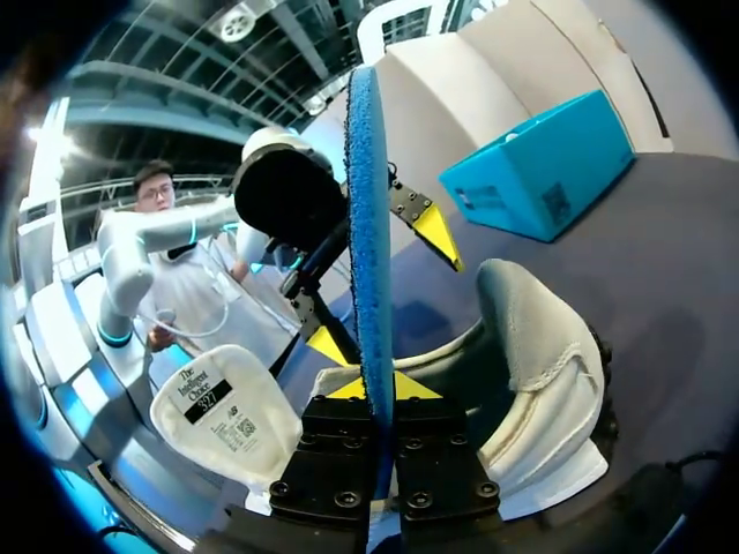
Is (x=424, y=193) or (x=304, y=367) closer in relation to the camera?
(x=304, y=367)

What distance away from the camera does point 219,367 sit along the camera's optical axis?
0.112 m

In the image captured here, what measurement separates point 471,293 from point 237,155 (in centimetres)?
691.0

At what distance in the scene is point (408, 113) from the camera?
1374 millimetres

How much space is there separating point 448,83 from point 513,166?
5.213ft

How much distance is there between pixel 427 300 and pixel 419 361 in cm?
27.6

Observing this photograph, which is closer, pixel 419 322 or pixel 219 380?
pixel 219 380

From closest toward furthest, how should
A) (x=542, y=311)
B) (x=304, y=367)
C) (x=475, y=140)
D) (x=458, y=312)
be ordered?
(x=542, y=311), (x=458, y=312), (x=304, y=367), (x=475, y=140)

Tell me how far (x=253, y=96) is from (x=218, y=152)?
1641 mm

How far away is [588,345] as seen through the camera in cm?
6.5

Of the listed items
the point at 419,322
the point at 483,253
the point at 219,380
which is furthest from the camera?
the point at 483,253

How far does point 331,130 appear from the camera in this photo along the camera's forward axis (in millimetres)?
1624

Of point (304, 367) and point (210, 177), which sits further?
point (210, 177)

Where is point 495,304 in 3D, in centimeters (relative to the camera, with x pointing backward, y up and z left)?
(-8.3, -0.7, -4.0)

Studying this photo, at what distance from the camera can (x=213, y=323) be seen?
2.151 ft

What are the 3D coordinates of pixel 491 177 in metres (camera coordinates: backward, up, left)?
(-0.303, 0.154, -0.152)

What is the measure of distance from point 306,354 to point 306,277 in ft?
1.488

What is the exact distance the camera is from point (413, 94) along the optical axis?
4.136ft

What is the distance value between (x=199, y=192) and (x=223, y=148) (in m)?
1.447

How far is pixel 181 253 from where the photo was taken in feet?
2.247

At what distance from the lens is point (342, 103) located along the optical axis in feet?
4.859

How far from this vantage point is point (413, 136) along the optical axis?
1.467 metres

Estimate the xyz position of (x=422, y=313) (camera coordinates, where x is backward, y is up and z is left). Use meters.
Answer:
(-0.367, -0.045, -0.055)
